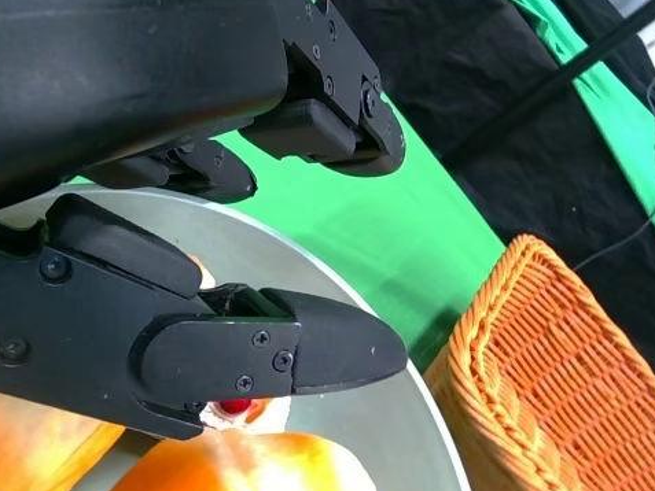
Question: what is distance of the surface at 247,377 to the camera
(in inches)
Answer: Looks like 3.6 inches.

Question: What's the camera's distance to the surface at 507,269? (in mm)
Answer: 315 millimeters, roughly.

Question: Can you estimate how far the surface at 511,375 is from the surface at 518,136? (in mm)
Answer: It's about 461 millimeters.

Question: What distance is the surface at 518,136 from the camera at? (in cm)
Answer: I'd estimate 76.0 centimeters.

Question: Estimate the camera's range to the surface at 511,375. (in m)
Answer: That's 0.393 meters.

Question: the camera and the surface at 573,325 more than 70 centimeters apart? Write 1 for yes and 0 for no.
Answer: 0

